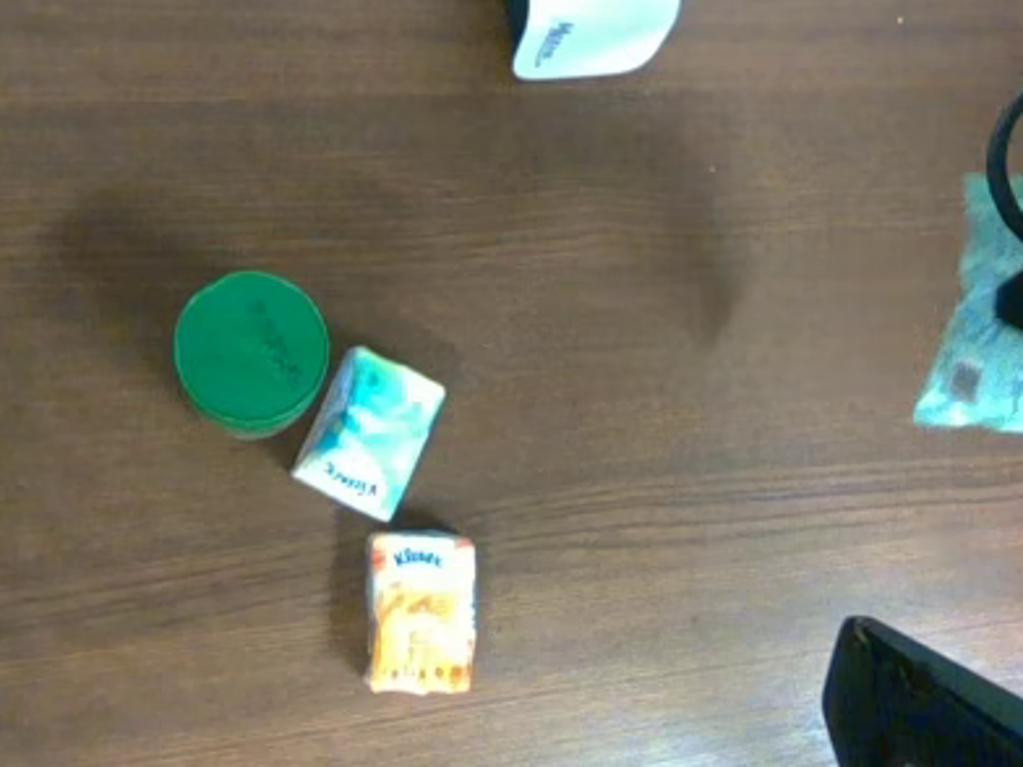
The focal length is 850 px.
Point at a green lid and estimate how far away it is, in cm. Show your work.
Pixel: (251, 345)
Edges: (251, 272), (251, 434)
Span in the image = 434 - 272 = 162 px
Real span ≈ 7.0 cm
Depth = focal length × real span / span in the image = 850 × 7.0 / 162 = 36.7 cm
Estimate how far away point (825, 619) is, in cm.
48.7
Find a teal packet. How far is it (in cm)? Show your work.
Pixel: (356, 460)
Edges: (339, 499), (400, 366)
Span in the image = √((400 - 339)² + (499 - 366)²) = 146 px
Real span ≈ 7.2 cm
Depth = focal length × real span / span in the image = 850 × 7.2 / 146 = 41.9 cm
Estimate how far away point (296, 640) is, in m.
0.43
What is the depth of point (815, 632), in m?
0.48
